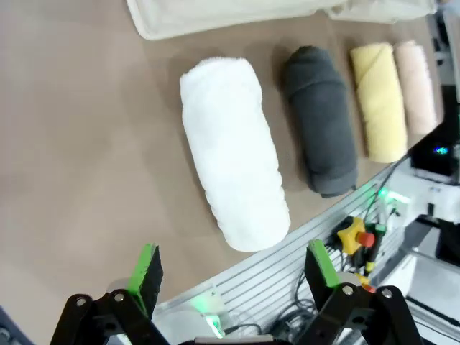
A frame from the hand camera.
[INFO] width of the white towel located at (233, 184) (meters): 0.087
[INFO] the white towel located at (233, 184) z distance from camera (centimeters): 26.0
